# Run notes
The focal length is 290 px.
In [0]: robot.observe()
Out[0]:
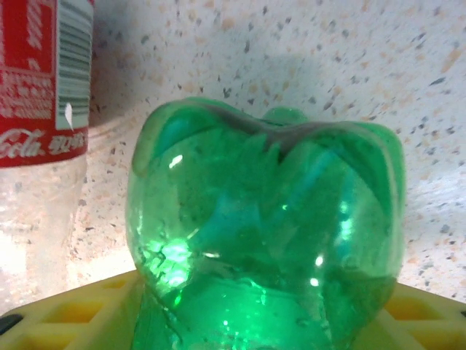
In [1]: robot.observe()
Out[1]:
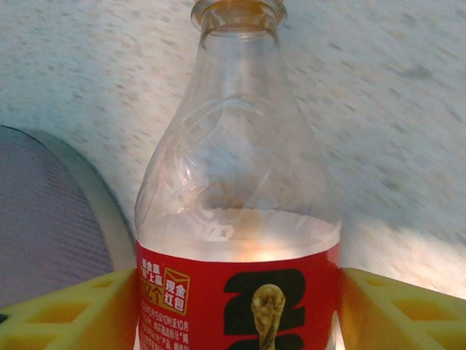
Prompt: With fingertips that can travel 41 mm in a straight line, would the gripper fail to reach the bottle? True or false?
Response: false

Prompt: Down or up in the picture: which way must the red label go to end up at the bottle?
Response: up

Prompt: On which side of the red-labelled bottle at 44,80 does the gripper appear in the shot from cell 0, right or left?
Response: right

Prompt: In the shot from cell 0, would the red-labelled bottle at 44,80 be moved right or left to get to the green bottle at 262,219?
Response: right

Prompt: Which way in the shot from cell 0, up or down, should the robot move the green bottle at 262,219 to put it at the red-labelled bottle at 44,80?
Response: up

